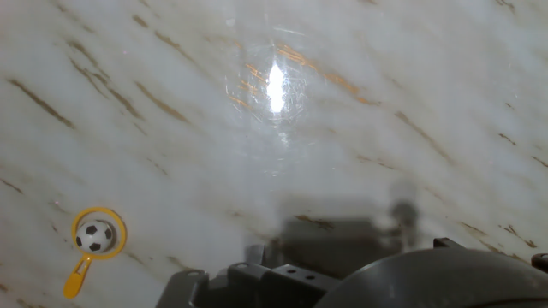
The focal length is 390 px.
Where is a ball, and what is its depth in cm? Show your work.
Pixel: (94, 234)
Edges: (94, 221), (94, 252)
Apparent span = 252 - 221 = 31 px
Actual span ~ 3.2 cm
Distance = focal length * actual span / apparent span = 390 * 3.2 / 31 = 40.3 cm
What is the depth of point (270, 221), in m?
0.430
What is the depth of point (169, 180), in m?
0.429
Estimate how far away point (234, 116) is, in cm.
42.7
